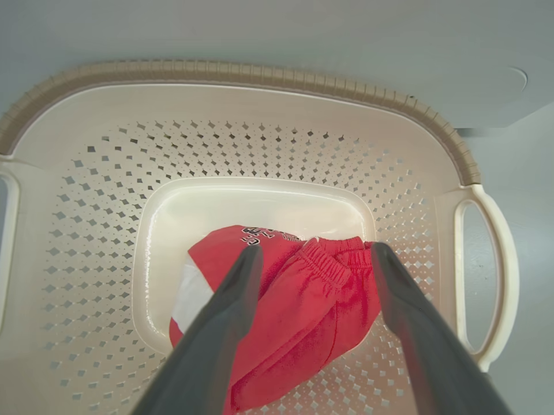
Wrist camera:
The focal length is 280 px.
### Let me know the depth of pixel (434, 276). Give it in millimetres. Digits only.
150

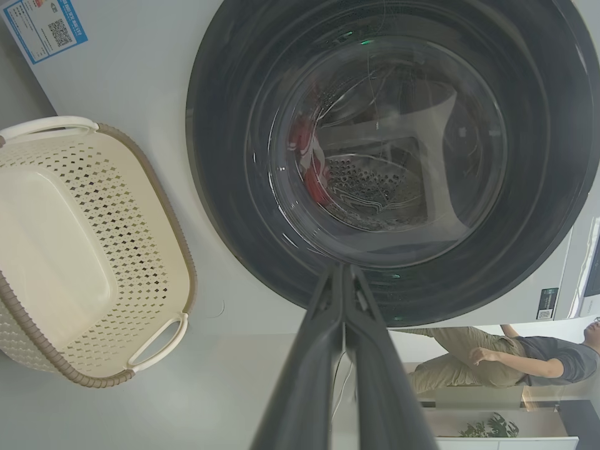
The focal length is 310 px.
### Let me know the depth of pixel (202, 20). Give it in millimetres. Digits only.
364

